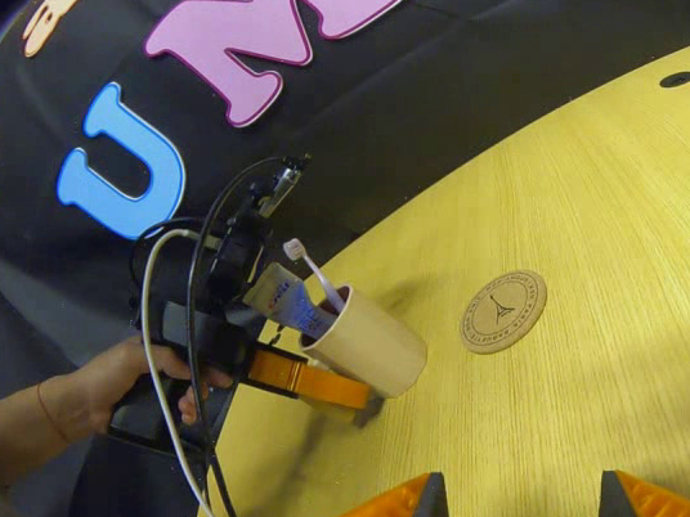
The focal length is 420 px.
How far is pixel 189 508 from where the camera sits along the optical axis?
0.950 m

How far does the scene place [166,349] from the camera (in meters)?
0.289

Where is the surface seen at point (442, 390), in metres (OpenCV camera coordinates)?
(0.075, 0.123, 0.317)

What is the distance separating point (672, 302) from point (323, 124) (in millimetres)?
587

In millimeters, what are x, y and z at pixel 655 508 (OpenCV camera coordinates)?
(84, 85, 74)

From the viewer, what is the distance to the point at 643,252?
0.777ft

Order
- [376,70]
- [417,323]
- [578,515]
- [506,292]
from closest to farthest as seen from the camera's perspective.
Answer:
[578,515] < [506,292] < [417,323] < [376,70]

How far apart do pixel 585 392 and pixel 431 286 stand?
0.263m

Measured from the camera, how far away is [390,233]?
69.7 centimetres

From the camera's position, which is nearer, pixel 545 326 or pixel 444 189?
pixel 545 326

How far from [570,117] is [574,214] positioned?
0.269m

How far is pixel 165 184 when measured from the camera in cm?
75.1

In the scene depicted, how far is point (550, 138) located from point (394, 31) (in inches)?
11.54

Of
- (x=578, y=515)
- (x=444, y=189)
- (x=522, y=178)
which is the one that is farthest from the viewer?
(x=444, y=189)

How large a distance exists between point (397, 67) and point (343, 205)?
11.77 inches

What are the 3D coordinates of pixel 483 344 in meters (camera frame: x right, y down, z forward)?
(0.109, 0.078, 0.311)

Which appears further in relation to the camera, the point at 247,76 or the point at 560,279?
the point at 247,76

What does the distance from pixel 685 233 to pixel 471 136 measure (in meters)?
0.465

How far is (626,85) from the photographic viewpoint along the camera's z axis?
0.453 meters

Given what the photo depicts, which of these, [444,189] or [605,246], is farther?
[444,189]

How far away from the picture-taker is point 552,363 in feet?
0.786

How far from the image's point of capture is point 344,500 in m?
0.316

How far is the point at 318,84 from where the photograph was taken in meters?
0.602
